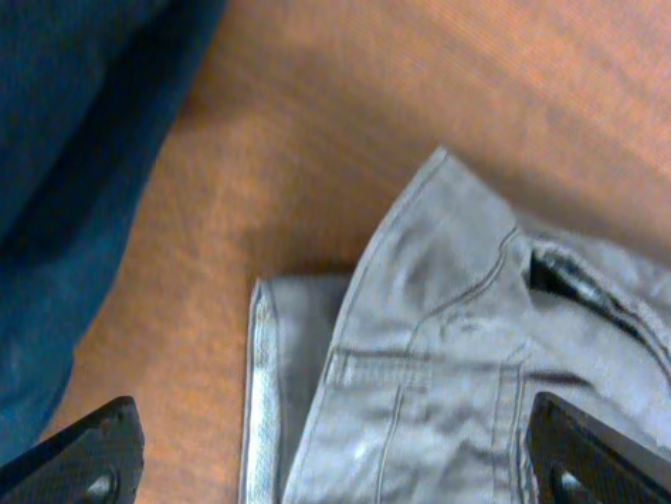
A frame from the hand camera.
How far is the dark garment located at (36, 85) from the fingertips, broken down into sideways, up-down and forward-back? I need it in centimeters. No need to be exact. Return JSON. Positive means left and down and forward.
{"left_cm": 9, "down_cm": -6, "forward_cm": 7}

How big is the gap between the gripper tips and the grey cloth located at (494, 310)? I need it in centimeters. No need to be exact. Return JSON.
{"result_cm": 9}

